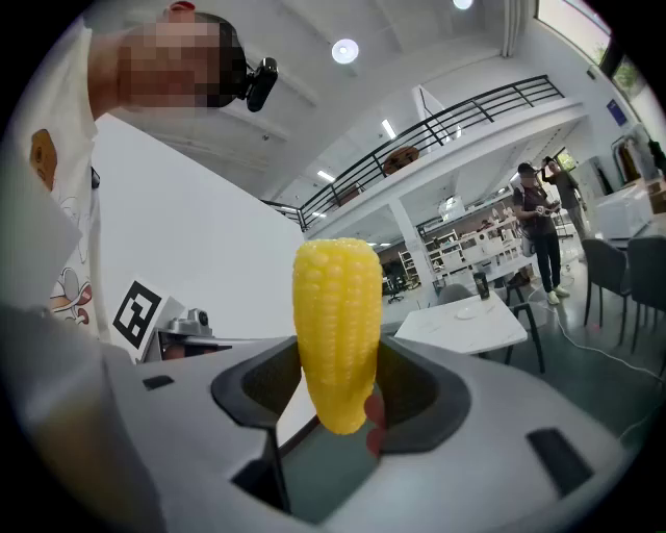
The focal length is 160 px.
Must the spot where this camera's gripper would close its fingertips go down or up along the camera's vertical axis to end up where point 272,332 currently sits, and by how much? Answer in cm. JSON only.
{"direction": "down", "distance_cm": 46.7}

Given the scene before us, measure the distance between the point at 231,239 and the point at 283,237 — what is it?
1.898 ft

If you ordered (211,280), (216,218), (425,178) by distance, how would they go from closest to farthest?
(211,280)
(216,218)
(425,178)

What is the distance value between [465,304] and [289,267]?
4.943 feet

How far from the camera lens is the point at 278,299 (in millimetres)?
1231

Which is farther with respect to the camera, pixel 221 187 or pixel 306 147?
pixel 306 147

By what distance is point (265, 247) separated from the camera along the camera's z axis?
135.1cm

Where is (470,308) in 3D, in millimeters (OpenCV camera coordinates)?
(856, 296, 798)

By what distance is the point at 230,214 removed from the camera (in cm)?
115.4

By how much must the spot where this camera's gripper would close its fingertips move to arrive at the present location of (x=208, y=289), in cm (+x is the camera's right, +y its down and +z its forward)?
(-79.1, 12.0, 70.8)

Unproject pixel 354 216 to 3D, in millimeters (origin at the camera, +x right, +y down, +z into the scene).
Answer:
(394, -1019, 3363)

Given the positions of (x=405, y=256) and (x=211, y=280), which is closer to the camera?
(x=211, y=280)

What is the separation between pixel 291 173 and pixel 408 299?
605.6 cm

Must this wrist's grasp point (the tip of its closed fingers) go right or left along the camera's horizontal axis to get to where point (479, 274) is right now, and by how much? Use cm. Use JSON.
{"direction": "right", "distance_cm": 94.3}

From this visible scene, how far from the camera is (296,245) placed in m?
1.725

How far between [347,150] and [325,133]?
1.600 meters

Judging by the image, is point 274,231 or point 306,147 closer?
point 274,231

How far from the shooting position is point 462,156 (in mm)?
1954

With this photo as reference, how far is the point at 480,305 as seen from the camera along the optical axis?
0.772 m

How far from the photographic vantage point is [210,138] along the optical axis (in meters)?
3.086

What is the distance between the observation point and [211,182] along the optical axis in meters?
1.081

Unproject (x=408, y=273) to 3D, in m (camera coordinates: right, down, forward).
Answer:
(3.684, 0.563, 7.611)

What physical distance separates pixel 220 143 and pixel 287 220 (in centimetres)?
445.3

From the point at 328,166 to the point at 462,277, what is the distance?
19.020 ft

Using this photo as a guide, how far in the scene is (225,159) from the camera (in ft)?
12.835

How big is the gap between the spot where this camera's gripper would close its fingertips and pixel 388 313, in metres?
5.028

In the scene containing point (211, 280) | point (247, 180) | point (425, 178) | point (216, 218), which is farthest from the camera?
point (247, 180)
